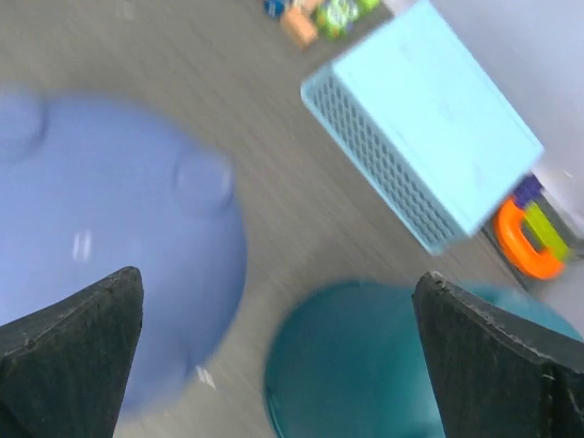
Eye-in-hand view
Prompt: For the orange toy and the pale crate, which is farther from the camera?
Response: the orange toy

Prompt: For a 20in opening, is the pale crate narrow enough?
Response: yes

